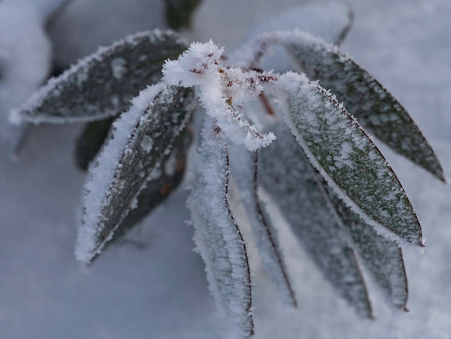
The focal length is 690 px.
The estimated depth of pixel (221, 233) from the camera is 23.5 cm.
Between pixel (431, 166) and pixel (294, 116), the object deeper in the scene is pixel (431, 166).
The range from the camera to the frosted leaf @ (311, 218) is 29.3 cm.
